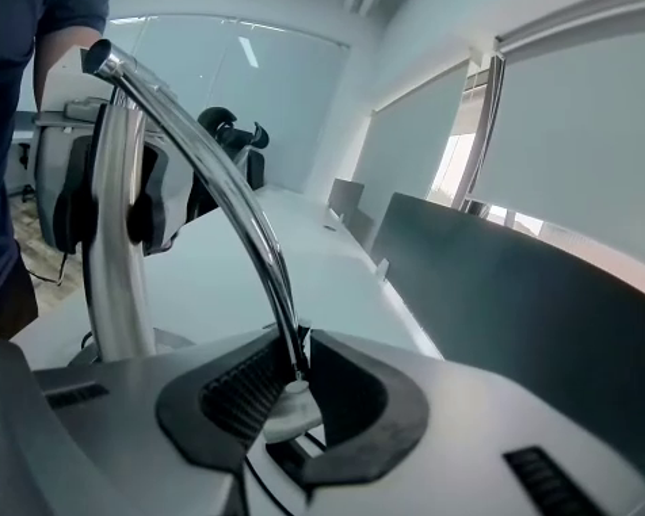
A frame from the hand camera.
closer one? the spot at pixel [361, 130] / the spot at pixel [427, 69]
the spot at pixel [427, 69]
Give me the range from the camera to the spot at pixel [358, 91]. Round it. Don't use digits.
one hundred sixty-one centimetres
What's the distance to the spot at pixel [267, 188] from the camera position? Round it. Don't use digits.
one hundred fifty-five centimetres
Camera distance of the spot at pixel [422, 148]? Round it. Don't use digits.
eighty-six centimetres
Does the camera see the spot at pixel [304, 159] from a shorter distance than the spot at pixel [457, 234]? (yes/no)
no
